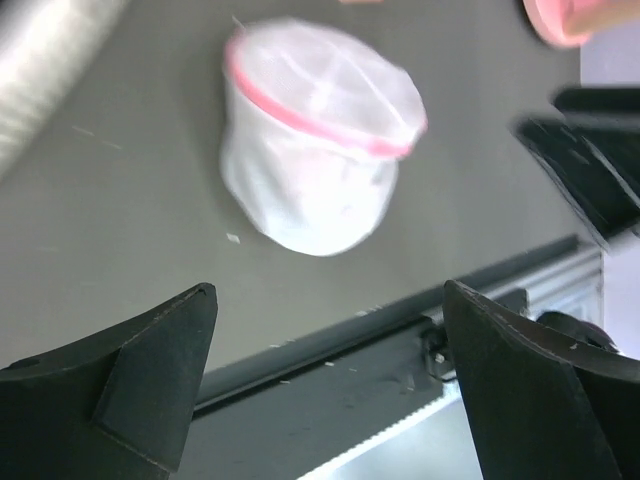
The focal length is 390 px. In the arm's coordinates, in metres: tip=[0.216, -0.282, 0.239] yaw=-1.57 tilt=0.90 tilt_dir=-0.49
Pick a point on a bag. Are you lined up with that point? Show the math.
Bag: at (325, 115)
Going straight down, the gripper lands at: (200, 238)
Offset right in the image ≈ 0.060 m
Offset up in the image ≈ 0.090 m
Image right, in the arm's axes = (cos(yaw), sin(yaw)) = (cos(-1.57), sin(-1.57)) = (0.001, -1.000)
Image up, in the arm's axes = (-sin(yaw), cos(yaw)) = (1.000, 0.001)
Move = offset right × image right + offset up × image up = 0.060 × (0.001, -1.000) + 0.090 × (1.000, 0.001) = (0.090, -0.060) m
Goal = tip + move = (0.216, -0.282) + (0.090, -0.060) = (0.306, -0.342) m
Length of the move = √(0.090² + (-0.060)²) = 0.108 m
Lined up (within 0.02 m)? 0.108 ≥ 0.02, so no
